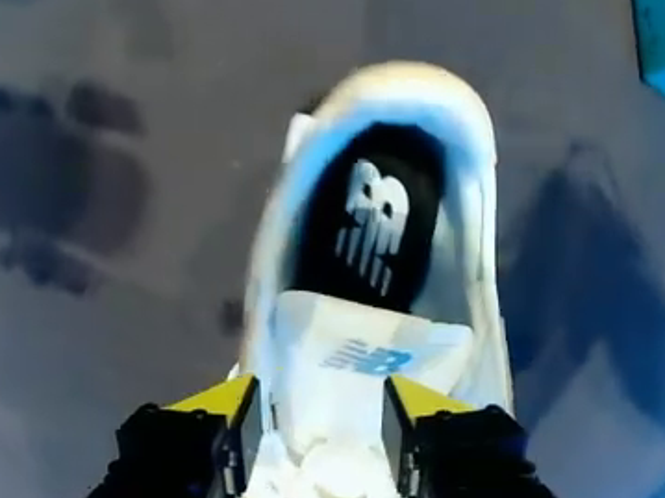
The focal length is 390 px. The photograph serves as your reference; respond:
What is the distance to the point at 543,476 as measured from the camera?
24.8 cm

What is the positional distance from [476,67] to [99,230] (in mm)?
257

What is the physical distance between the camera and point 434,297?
16.8 centimetres

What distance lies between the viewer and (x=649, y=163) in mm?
232

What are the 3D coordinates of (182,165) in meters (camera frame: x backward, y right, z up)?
(-0.210, -0.086, 0.048)

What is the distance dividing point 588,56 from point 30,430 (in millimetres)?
522

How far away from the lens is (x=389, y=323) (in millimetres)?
120

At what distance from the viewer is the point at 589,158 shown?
0.227 metres

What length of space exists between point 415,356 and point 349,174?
0.287ft

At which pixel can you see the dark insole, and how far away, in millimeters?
(369, 223), 177 millimeters

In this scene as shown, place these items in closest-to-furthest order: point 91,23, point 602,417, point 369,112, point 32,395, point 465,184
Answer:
point 369,112 → point 465,184 → point 91,23 → point 32,395 → point 602,417

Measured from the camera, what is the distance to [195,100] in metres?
0.207

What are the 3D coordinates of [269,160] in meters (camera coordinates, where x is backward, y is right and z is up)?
(-0.213, -0.035, 0.050)

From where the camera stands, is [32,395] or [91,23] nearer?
[91,23]

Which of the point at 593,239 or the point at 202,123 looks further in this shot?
the point at 593,239

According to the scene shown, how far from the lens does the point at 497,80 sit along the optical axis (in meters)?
0.218

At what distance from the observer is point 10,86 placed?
0.634 ft

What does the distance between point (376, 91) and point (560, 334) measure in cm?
22.4

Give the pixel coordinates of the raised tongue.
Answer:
(334, 373)
